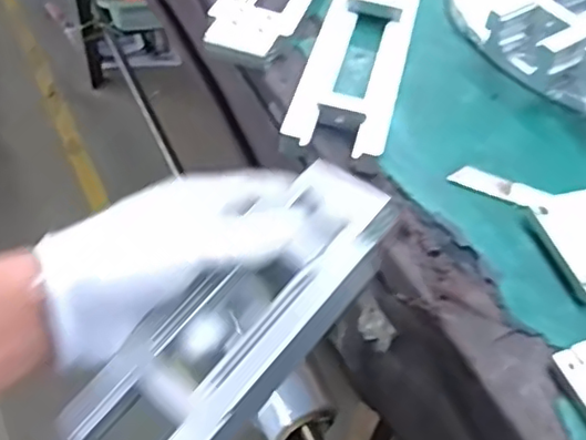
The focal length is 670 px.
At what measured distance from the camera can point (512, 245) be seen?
0.45 metres

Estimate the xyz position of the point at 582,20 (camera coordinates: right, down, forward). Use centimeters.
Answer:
(23.1, -16.0, 52.5)

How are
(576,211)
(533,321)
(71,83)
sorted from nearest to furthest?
(533,321) → (576,211) → (71,83)

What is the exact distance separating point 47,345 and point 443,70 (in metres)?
0.40

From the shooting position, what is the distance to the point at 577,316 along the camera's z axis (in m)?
0.42

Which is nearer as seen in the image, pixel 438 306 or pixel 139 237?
pixel 139 237

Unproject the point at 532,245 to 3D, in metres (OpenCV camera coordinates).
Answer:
(0.165, 0.018, 0.455)

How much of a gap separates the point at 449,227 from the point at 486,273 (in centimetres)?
4.2

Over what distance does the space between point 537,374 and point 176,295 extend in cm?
21.7

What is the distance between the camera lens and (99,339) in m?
0.34

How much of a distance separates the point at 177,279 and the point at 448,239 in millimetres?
203

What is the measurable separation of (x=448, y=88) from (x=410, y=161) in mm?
98

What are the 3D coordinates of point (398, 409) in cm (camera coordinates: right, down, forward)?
(8.1, 14.6, 51.2)

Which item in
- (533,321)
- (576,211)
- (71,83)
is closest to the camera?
(533,321)

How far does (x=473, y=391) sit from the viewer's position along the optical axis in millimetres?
394

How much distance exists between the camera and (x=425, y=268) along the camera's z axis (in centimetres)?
43.4

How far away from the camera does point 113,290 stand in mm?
320

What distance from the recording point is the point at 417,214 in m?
0.46

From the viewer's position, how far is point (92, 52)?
4.857ft

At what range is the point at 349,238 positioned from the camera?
340mm

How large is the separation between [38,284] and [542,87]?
1.383 ft

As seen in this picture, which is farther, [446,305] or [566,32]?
[566,32]
